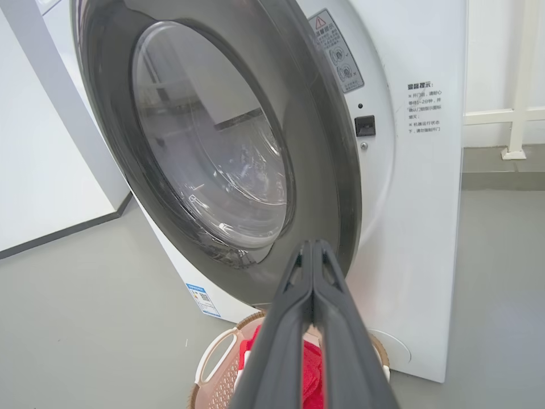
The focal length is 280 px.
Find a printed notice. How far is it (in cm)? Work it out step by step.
Location: (424, 93)
Edge pixels: (422, 132), (425, 81)
Apparent span = sqrt((425 - 422)^2 + (132 - 81)^2) = 51 px
True span: about 4.5 cm
Depth = focal length * true span / apparent span = 280 * 4.5 / 51 = 24.7 cm
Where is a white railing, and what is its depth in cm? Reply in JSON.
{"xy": [522, 113], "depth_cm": 88.9}
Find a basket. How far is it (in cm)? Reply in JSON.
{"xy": [211, 393], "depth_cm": 43.7}
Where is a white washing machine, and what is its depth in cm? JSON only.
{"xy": [234, 116], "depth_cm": 40.4}
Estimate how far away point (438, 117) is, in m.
0.26
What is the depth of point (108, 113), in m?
0.41
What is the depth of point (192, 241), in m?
0.49
